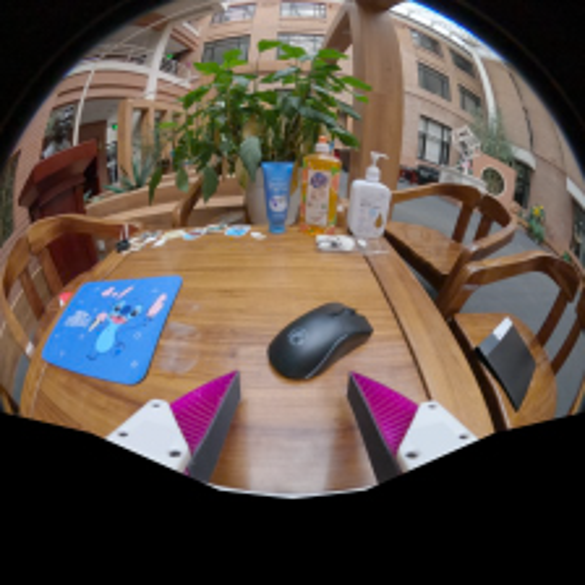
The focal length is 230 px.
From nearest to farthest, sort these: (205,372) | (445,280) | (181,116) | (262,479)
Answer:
(262,479), (205,372), (445,280), (181,116)

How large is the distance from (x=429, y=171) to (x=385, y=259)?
6.87m

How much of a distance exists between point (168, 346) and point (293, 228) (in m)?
0.39

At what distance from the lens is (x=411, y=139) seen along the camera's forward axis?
5141 millimetres

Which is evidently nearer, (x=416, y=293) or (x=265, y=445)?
(x=265, y=445)

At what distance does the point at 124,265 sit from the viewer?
38.5cm

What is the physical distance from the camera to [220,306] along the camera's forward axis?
29.8cm

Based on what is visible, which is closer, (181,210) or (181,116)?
(181,210)

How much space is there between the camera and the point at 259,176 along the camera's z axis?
2.630 ft

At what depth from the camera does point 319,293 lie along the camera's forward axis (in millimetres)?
327

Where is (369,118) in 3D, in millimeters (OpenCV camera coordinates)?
(504, -1137, 1108)

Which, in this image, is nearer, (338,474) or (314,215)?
(338,474)

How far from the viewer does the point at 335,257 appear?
1.384ft

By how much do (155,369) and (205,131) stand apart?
1168 millimetres

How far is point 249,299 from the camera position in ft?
1.03

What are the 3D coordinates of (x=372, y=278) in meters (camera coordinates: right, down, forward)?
(0.133, -0.023, 0.368)

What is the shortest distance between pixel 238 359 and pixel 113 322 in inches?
8.08

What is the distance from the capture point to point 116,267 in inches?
14.89

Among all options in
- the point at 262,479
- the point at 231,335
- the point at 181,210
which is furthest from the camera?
the point at 181,210

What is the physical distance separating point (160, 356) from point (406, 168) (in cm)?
752.1

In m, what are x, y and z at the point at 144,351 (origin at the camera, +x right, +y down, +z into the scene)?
(-0.174, 0.070, 0.221)

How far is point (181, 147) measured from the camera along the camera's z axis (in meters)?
0.79

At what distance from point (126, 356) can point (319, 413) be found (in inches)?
8.92
